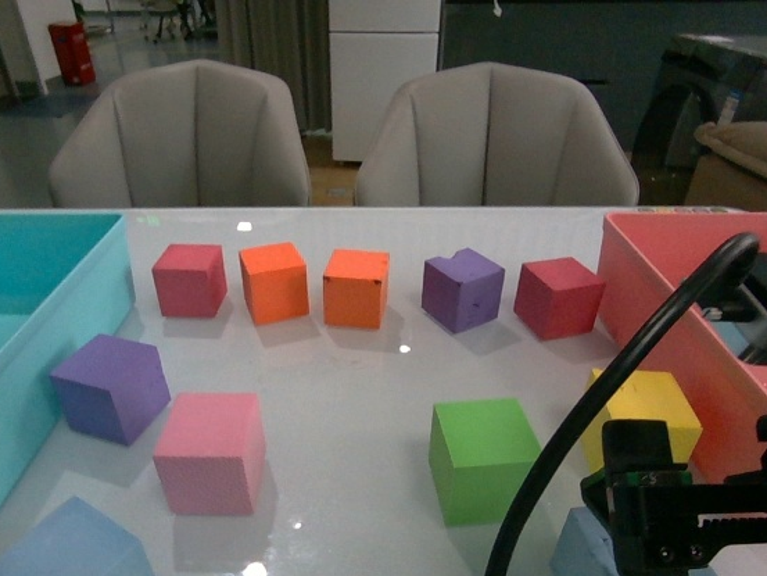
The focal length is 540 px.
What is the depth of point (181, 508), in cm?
37.8
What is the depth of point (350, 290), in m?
0.55
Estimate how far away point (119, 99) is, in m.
0.99
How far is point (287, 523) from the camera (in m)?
0.38
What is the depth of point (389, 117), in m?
0.99
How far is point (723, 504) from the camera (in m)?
0.18
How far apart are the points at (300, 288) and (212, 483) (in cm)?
25.7
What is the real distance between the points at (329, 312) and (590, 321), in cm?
26.9
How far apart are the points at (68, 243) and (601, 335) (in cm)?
56.8
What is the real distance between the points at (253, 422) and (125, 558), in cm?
11.7
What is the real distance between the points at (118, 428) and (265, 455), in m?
0.12
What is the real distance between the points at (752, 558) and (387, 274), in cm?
39.2
